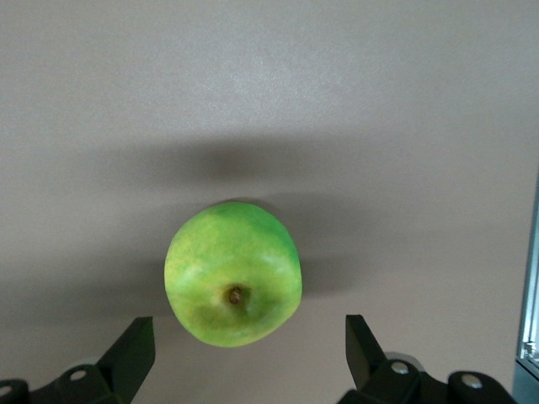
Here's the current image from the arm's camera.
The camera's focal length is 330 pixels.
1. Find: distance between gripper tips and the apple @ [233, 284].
21 mm
